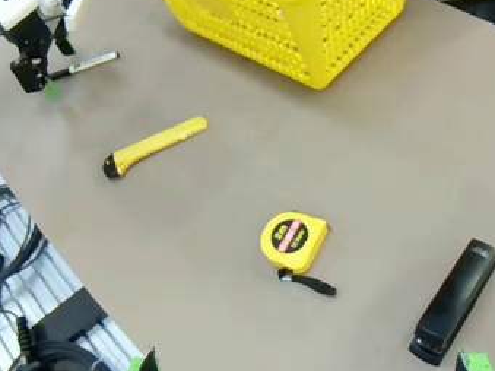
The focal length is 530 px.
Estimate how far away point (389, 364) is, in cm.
46.6
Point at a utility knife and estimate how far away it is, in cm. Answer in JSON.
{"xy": [154, 145], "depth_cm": 64.8}
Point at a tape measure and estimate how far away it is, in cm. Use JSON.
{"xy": [295, 240], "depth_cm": 52.8}
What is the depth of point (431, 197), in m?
0.545
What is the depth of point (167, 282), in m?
0.555
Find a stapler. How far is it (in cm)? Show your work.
Position in the image: (456, 300)
Endpoints: (420, 358), (487, 244)
Size in the image = sqrt((487 - 420)^2 + (358 - 244)^2) = 132 px
Actual size ≈ 11.9 cm
Depth = focal length * actual size / size in the image = 530 * 11.9 / 132 = 47.8 cm
